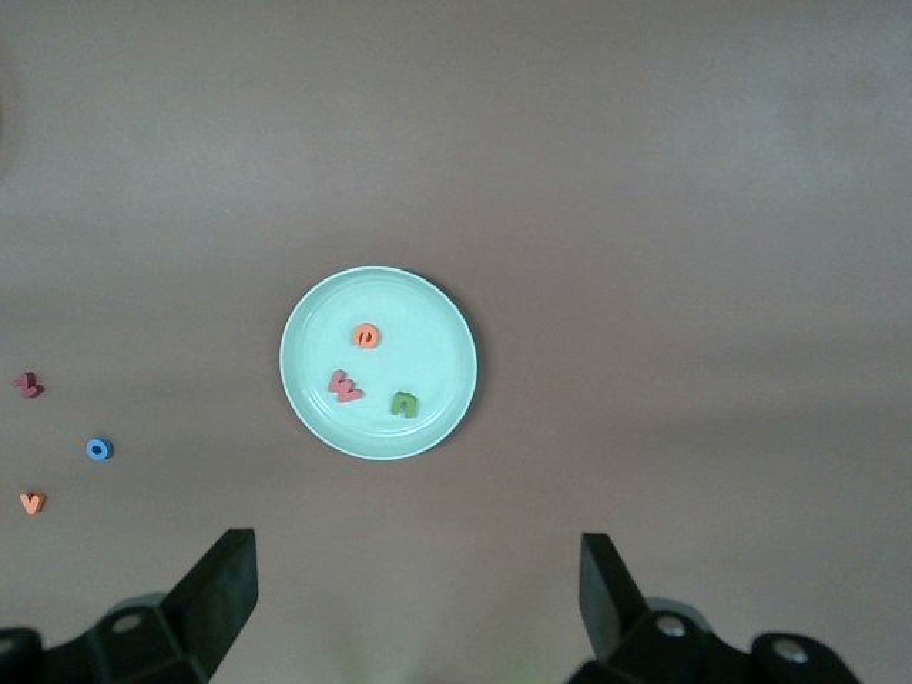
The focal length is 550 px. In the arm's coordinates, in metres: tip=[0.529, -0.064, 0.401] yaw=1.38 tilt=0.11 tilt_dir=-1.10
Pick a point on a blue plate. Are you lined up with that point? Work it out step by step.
Blue plate: pixel (422, 362)
Where the gripper would land: (478, 332)
Gap right in the picture ≈ -0.057 m
Gap up in the picture ≈ -0.031 m
Picture right, in the arm's axes = (cos(yaw), sin(yaw)) = (cos(1.38), sin(1.38)) = (0.190, 0.982)
Picture up, in the arm's axes = (-sin(yaw), cos(yaw)) = (-0.982, 0.190)
Move = gap right × picture right + gap up × picture up = -0.057 × (0.190, 0.982) + (-0.031) × (-0.982, 0.190) = (0.020, -0.062) m
Goal = tip + move = (0.529, -0.064) + (0.020, -0.062) = (0.549, -0.126) m
Length of the move = √(0.020² + (-0.062)²) = 0.065 m
Lined up (within 0.02 m)? 0.065 ≥ 0.02, so no
